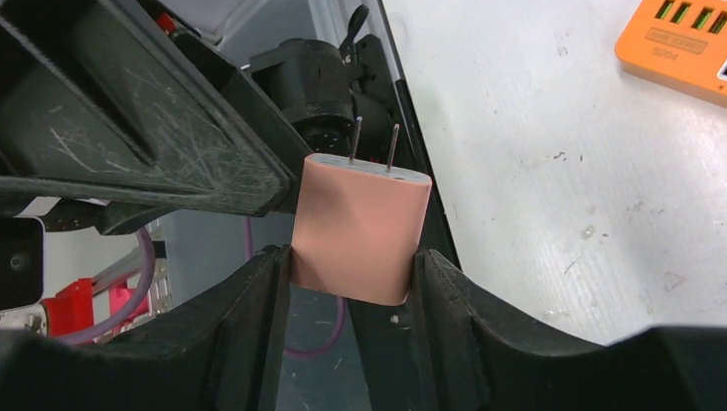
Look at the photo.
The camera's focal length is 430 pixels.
Camera distance of the surface at 326,107?
A) 21.7 inches B) 12.6 inches
B
ok so the surface at 480,132 and the surface at 232,160, which one is further away from the camera in this shot
A) the surface at 480,132 B) the surface at 232,160
A
For the log: distance between the surface at 326,107 and the surface at 474,133?
A) 5.5 inches B) 7.8 inches C) 10.9 inches D) 3.9 inches
A
